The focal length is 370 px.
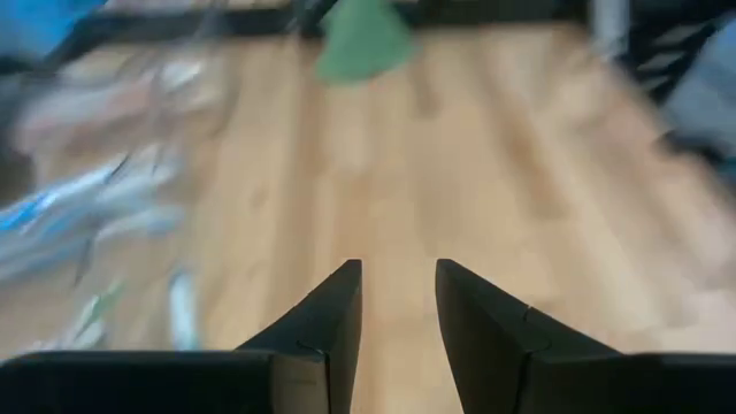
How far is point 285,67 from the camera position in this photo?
499 millimetres

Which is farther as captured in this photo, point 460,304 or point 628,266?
point 628,266

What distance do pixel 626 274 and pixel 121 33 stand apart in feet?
2.29

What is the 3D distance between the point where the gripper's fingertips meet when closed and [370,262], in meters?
0.19

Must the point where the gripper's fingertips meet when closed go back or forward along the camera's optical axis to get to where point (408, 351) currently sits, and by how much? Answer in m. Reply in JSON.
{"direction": "forward", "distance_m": 0.146}

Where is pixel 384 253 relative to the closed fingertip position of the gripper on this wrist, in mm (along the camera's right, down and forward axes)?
(2, 16, 197)

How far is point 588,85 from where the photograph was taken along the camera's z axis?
45.4 cm

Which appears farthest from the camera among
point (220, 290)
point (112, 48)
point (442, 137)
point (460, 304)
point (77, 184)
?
point (112, 48)

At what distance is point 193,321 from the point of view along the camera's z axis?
27.1cm

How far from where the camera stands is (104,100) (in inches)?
16.57

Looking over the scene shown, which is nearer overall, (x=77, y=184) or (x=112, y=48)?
(x=77, y=184)

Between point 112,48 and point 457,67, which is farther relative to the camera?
point 112,48

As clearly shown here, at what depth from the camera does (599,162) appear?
1.205 feet

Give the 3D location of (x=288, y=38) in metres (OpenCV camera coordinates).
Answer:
(-0.122, -0.255, 0.550)

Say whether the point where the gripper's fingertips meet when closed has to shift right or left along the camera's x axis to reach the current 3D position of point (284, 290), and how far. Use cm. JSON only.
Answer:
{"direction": "left", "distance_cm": 7.7}

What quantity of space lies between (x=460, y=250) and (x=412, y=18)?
39.3 centimetres

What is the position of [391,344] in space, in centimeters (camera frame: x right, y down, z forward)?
(1.5, 9.3, 25.9)

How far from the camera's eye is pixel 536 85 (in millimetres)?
455

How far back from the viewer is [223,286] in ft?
0.95

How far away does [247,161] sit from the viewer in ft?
1.25

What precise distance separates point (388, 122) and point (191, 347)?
289mm

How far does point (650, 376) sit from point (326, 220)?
30.2 cm

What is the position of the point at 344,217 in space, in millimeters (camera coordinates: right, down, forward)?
(-23, 7, 332)

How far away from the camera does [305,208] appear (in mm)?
340

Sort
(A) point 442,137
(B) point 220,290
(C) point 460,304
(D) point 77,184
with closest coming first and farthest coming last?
(C) point 460,304 → (B) point 220,290 → (D) point 77,184 → (A) point 442,137

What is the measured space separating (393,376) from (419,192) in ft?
0.55

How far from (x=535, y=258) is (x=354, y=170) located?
182 millimetres
